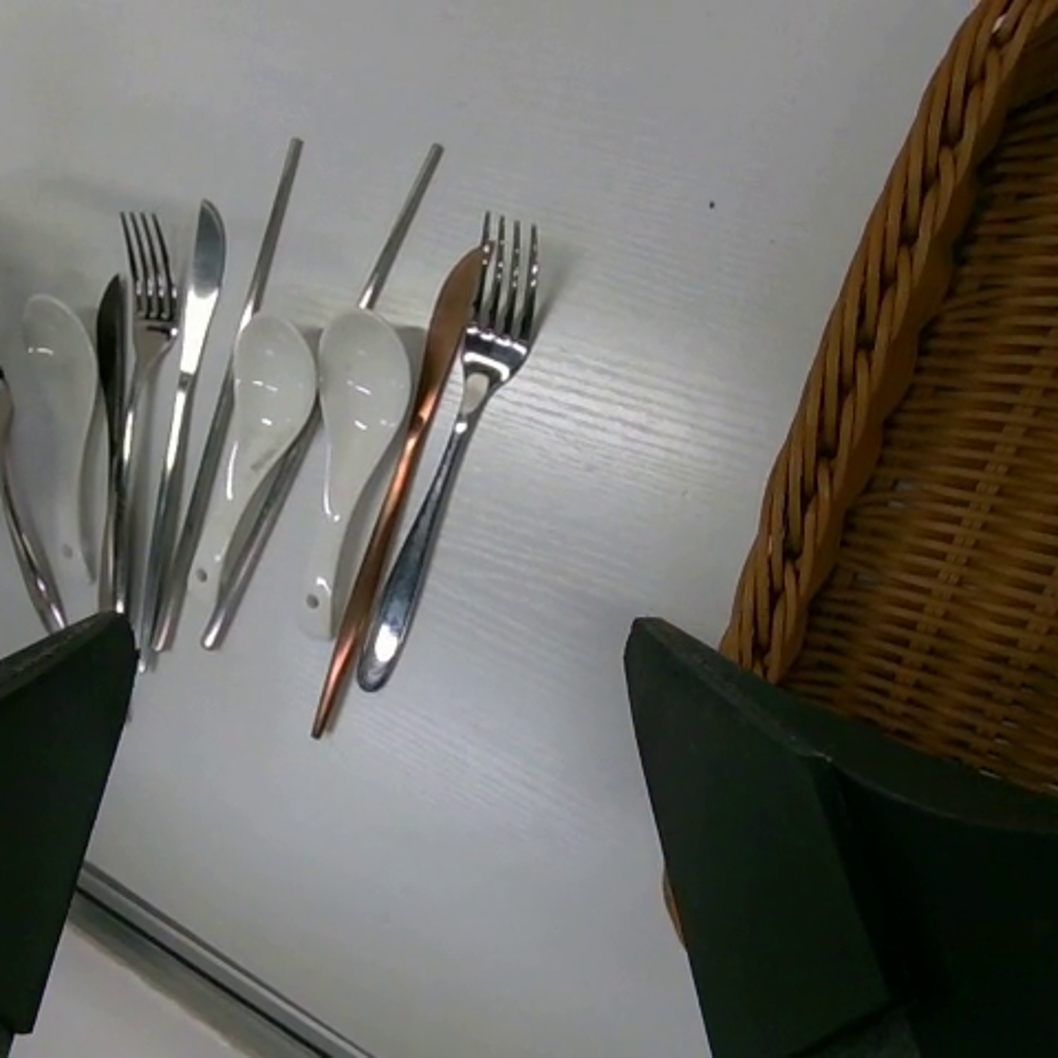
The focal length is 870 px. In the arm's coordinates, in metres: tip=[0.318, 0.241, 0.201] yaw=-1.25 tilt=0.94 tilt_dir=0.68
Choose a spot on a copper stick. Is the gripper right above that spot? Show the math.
Copper stick: at (457, 296)
Where the gripper would land: (618, 570)
Offset right in the image ≈ -0.060 m
Offset up in the image ≈ 0.103 m
Image right, in the arm's axes = (cos(yaw), sin(yaw)) = (cos(-1.25), sin(-1.25)) = (0.315, -0.949)
Image up, in the arm's axes = (-sin(yaw), cos(yaw)) = (0.949, 0.315)
Move = offset right * image right + offset up * image up = -0.060 * (0.315, -0.949) + 0.103 * (0.949, 0.315) = (0.079, 0.089) m
Goal = tip + move = (0.318, 0.241) + (0.079, 0.089) = (0.397, 0.330) m
Length of the move = sqrt(0.079^2 + 0.089^2) = 0.119 m
Lined up (within 0.02 m)? 0.119 >= 0.02, so no
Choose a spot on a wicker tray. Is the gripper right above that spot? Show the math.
Wicker tray: at (915, 585)
Where the gripper would land: (618, 570)
Offset right in the image ≈ 0.093 m
Offset up in the image ≈ -0.001 m
Image right, in the arm's axes = (cos(yaw), sin(yaw)) = (cos(-1.25), sin(-1.25)) = (0.315, -0.949)
Image up, in the arm's axes = (-sin(yaw), cos(yaw)) = (0.949, 0.315)
Move = offset right * image right + offset up * image up = 0.093 * (0.315, -0.949) + (-0.001) * (0.949, 0.315) = (0.028, -0.089) m
Goal = tip + move = (0.318, 0.241) + (0.028, -0.089) = (0.346, 0.152) m
Length of the move = sqrt(0.028^2 + (-0.089)^2) = 0.093 m
Lined up (within 0.02 m)? 0.093 >= 0.02, so no
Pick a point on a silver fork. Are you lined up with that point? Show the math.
Silver fork: at (501, 329)
Where the gripper would land: (618, 570)
Offset right in the image ≈ -0.043 m
Offset up in the image ≈ 0.089 m
Image right, in the arm's axes = (cos(yaw), sin(yaw)) = (cos(-1.25), sin(-1.25)) = (0.315, -0.949)
Image up, in the arm's axes = (-sin(yaw), cos(yaw)) = (0.949, 0.315)
Move = offset right * image right + offset up * image up = -0.043 * (0.315, -0.949) + 0.089 * (0.949, 0.315) = (0.071, 0.069) m
Goal = tip + move = (0.318, 0.241) + (0.071, 0.069) = (0.389, 0.310) m
Length of the move = sqrt(0.071^2 + 0.069^2) = 0.099 m
Lined up (within 0.02 m)? 0.099 >= 0.02, so no
